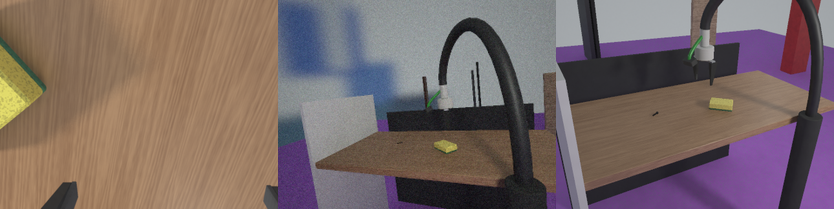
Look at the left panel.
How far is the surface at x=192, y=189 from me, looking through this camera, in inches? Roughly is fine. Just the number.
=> 8
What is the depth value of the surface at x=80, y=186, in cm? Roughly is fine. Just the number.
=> 21
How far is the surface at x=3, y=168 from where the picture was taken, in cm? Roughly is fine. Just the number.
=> 21
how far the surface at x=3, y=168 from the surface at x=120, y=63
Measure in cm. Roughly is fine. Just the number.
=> 13
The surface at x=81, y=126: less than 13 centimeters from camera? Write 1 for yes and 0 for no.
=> 0
